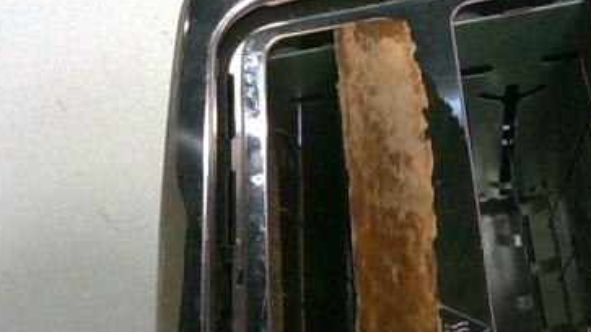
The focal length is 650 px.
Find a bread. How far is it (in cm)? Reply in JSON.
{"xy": [383, 96], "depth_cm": 14.0}
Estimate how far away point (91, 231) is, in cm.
40.6
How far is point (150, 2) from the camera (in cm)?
45.6
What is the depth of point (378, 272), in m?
0.127
